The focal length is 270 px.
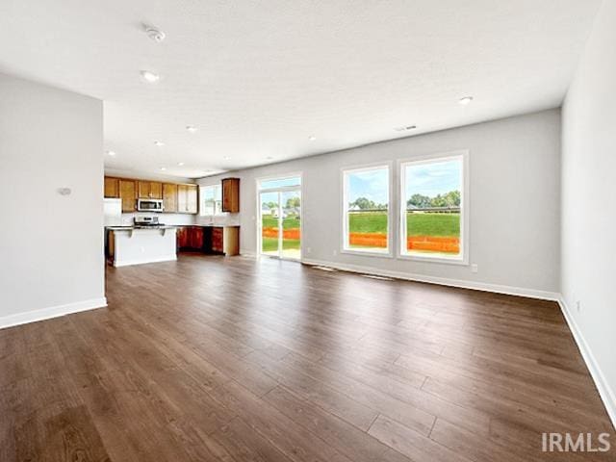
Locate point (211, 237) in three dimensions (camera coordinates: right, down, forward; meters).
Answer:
(-3.32, 0.21, 9.28)

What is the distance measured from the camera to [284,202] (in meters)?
7.82

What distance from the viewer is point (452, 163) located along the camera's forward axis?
4809 millimetres

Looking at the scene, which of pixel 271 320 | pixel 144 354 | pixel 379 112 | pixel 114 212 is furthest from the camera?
pixel 114 212

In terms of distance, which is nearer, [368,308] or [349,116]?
[368,308]

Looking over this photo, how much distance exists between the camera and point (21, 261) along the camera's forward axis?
299cm

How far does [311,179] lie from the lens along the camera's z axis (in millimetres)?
6898

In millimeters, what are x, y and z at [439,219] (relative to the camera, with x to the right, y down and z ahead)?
(2407, -203, 4949)

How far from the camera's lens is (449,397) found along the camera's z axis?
1762mm

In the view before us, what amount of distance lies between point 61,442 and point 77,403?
34 cm

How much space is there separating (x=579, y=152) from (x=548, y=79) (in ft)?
3.41

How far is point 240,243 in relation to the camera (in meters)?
9.04

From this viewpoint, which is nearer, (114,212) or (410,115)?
(410,115)

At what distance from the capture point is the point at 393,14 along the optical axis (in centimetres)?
207

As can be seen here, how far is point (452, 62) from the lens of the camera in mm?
2709

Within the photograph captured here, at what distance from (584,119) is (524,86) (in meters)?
1.05

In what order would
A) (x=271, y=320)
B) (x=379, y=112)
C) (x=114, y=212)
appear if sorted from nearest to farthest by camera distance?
(x=271, y=320), (x=379, y=112), (x=114, y=212)

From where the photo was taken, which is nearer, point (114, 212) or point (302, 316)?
point (302, 316)

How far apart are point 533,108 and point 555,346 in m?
3.24

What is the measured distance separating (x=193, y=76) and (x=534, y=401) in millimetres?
4081

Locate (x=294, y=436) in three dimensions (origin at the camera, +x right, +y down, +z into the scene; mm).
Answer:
(-74, 1088, 1430)

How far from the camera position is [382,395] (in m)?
1.78

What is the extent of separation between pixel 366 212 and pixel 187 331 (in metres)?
4.29
